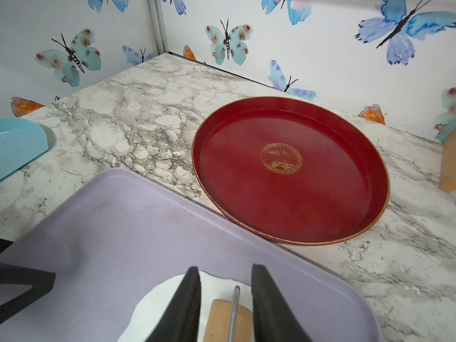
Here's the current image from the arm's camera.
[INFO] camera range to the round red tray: 31.3 centimeters.
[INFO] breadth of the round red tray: 28.6 centimeters.
